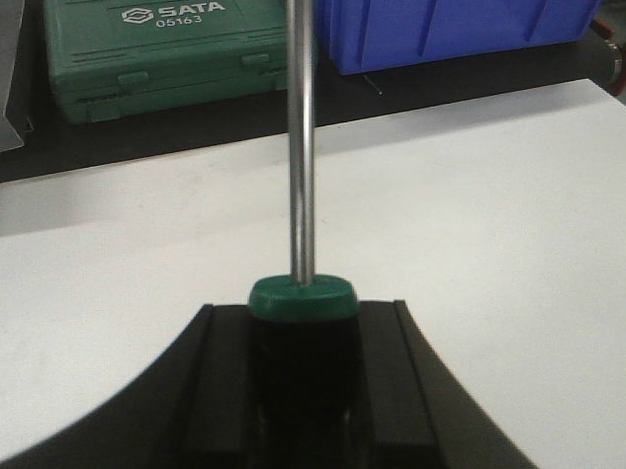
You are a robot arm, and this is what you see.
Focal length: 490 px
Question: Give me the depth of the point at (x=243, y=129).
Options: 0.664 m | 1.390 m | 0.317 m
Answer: 0.664 m

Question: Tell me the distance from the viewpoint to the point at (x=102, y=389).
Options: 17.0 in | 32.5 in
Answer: 17.0 in

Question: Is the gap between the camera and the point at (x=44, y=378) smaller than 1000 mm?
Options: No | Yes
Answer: Yes

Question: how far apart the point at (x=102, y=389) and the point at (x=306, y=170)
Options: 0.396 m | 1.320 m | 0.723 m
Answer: 0.396 m

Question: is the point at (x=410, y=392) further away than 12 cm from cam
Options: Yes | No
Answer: No

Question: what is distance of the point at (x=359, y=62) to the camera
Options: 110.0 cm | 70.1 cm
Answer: 70.1 cm

